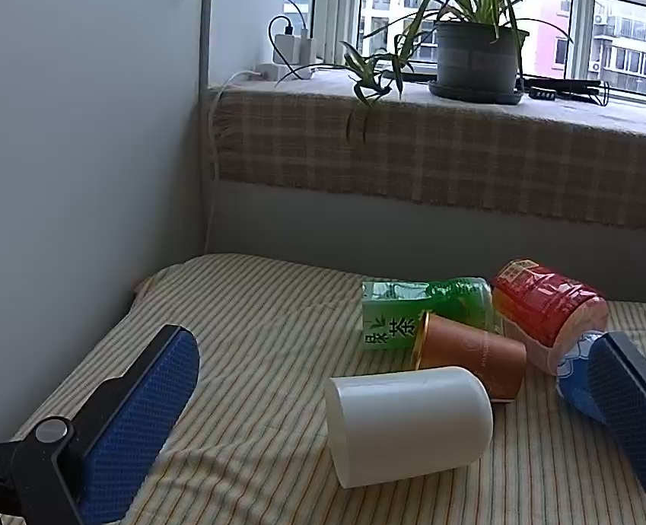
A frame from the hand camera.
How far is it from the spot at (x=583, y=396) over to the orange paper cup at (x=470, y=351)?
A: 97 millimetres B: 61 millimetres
A
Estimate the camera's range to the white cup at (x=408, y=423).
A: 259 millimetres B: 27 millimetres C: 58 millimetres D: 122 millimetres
A
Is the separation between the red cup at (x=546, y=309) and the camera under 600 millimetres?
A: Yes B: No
A
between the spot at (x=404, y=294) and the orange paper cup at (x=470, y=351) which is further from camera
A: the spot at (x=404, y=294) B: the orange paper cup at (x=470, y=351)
A
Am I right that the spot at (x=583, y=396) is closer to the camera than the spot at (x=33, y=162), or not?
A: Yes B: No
A
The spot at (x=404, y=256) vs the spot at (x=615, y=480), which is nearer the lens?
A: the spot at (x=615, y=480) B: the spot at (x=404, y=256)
A
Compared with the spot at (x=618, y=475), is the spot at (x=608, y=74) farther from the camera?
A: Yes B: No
A
